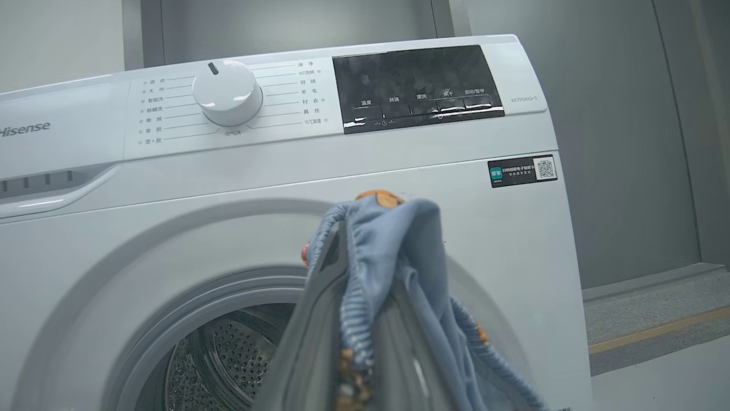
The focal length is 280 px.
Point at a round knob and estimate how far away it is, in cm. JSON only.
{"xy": [226, 90], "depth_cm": 23.8}
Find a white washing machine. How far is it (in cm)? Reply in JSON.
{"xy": [163, 204], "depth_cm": 22.4}
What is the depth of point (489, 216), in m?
0.24
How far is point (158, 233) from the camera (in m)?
0.23
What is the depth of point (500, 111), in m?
0.26
